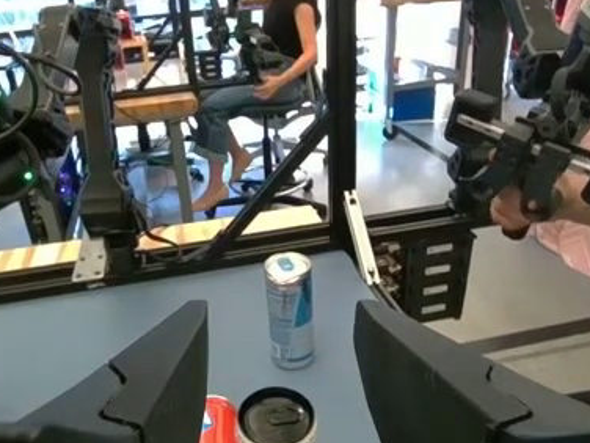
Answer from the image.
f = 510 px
Query: The spot at pixel (142, 303) — depth? A rough figure will do. Say it as you would aloud.
Result: Two feet
Query: Verify: the spot at pixel (413, 333) has smaller depth from the camera than the spot at pixel (244, 88).
Result: Yes
Query: How much distance separates the camera from the spot at pixel (168, 76)? A rough figure will do. Say it as you would aloud.
Result: Six feet
Query: Determine the distance from the spot at pixel (244, 88) to the spot at pixel (165, 379). A rough figure will do. Say it as you would aloud.
Result: Seven feet
Query: How far does the spot at pixel (416, 154) lie from the point of view of this shot? A rough figure will do. Say it as you would aloud.
Result: Eleven feet
Query: Find the depth of the spot at pixel (427, 82). A rough figure will do. Say it as you would aloud.
Result: Twelve feet
